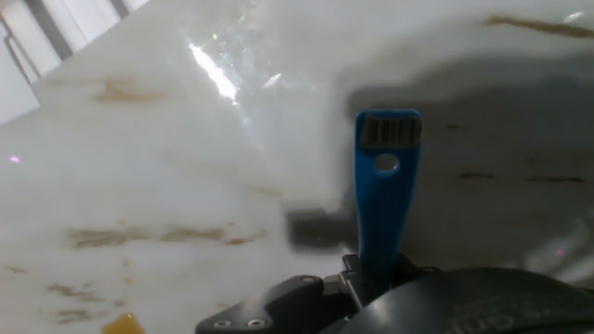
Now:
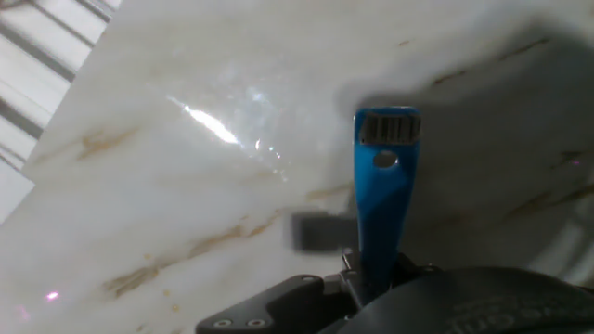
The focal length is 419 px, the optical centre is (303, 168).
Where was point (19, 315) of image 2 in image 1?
out of view
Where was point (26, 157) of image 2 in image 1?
[43, 73]
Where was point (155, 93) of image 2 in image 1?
[200, 69]
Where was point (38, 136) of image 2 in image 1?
[64, 58]
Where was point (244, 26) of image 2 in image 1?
[316, 44]
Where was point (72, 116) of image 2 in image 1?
[107, 55]
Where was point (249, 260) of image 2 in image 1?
[220, 265]
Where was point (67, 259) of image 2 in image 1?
[42, 190]
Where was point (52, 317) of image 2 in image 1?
[3, 240]
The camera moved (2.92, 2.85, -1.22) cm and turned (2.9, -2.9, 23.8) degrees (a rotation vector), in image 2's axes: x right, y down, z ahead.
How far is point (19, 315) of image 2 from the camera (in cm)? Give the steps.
In image 1: out of view, so can't triangulate
Estimated depth ~ 28.6 cm
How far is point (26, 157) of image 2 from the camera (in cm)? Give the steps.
In image 1: (43, 73)
Lens distortion: small
Without the rotation = (43, 73) rotated by (-2.9, 2.9, -23.8) degrees = (61, 201)
Disparity in y = 201 - 157 = 44 px
Pixels from centre = 201 - 168 = 33 px
Depth = (focal length * move down - pixels from centre * move ahead) / disparity = (419 * 2.85 - 33 * (-1.22)) / 44 = (1194.15 - (-40.26)) / 44 = 1234.41 / 44 = 28.1 cm
